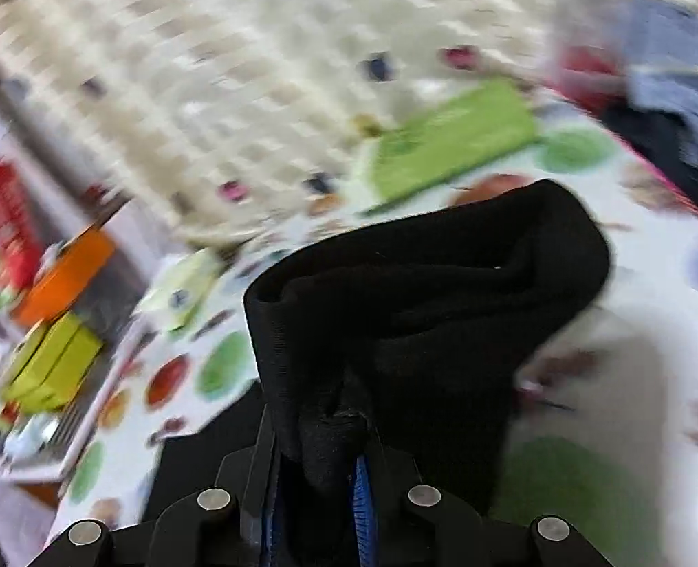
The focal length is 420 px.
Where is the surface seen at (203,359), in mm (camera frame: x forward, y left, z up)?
(486, 177, -91)

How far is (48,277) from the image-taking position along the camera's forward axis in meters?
0.675

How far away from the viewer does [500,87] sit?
46.3 centimetres

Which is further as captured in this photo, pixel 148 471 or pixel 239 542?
pixel 148 471

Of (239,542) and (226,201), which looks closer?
(239,542)

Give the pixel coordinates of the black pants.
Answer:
[424, 288]

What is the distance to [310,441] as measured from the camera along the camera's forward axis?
0.305ft

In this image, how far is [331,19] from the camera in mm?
498

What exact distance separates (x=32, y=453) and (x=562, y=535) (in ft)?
2.679

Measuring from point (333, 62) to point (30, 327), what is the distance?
848mm

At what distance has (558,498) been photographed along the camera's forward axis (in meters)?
0.164

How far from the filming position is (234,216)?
721 mm

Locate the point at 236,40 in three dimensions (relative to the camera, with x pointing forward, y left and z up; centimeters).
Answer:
(53.1, 15.5, 35.9)

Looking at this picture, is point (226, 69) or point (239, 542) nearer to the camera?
point (239, 542)

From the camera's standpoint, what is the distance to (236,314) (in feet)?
1.711

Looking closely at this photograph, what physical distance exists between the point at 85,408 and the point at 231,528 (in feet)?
2.363

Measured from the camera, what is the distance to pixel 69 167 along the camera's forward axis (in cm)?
80.0

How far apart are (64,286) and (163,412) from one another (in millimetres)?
439
